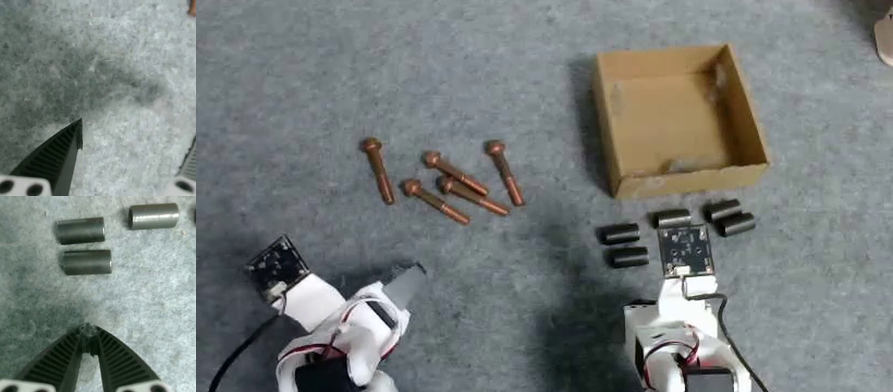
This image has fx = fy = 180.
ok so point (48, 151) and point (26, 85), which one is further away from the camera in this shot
Point (26, 85) is the more distant one.

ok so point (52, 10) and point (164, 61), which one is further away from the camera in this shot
Point (164, 61) is the more distant one.

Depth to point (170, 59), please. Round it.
About 6 inches from the camera.

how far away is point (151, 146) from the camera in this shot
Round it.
6 inches or so.

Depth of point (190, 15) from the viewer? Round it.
Looks like 6 inches.

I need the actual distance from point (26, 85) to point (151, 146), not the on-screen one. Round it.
Roughly 4 inches.

